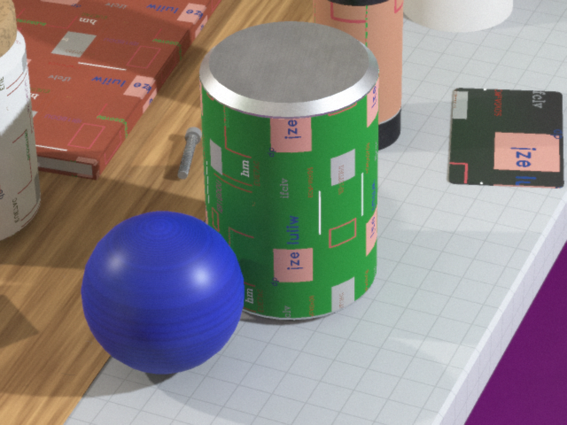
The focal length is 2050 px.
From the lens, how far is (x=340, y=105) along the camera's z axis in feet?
2.692

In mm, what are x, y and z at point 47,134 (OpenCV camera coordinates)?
(-114, -38, 987)

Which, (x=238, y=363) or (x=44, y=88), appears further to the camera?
(x=44, y=88)

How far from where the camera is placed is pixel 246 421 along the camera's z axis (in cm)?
82.6

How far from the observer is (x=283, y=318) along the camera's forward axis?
873mm

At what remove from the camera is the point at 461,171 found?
3.184ft

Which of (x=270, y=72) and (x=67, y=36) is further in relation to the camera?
(x=67, y=36)

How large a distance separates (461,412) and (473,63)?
25.7 centimetres

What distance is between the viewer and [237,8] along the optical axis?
3.623 ft

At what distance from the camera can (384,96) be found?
3.191ft

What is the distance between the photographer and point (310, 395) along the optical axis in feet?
2.751

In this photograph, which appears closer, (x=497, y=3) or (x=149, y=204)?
(x=149, y=204)

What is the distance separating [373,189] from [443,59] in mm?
210

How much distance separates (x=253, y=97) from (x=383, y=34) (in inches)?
5.87

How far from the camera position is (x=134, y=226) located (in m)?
0.825

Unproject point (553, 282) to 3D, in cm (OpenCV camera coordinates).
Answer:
(29.0, 7.5, 220.7)

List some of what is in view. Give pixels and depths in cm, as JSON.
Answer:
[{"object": "can", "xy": [293, 165], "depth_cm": 82.8}, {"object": "bolt", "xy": [189, 150], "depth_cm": 97.8}]

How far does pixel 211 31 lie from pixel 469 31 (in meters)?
0.136
